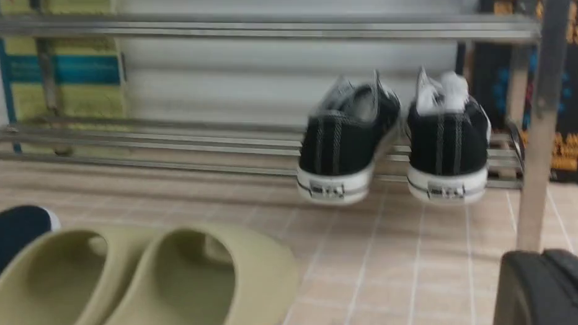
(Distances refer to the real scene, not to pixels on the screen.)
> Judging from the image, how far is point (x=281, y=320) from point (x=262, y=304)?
about 4.0 cm
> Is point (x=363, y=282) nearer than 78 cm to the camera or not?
yes
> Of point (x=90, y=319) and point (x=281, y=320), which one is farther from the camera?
point (x=281, y=320)
